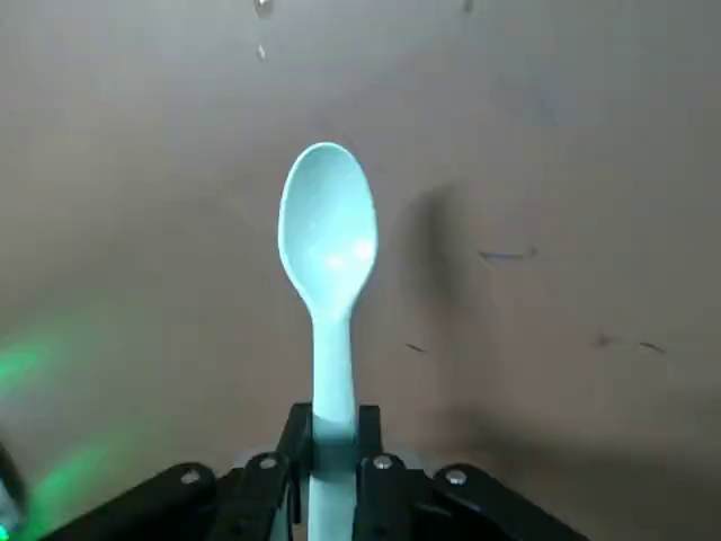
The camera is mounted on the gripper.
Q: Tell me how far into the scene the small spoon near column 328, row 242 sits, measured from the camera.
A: About 14.9 cm.
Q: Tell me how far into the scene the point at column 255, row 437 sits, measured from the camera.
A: About 26.8 cm.
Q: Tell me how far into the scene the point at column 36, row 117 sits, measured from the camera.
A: About 25.6 cm.
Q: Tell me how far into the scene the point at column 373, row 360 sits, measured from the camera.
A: About 20.9 cm.
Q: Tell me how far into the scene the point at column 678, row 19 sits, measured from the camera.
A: About 12.3 cm.
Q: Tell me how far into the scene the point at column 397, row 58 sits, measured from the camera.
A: About 15.9 cm.
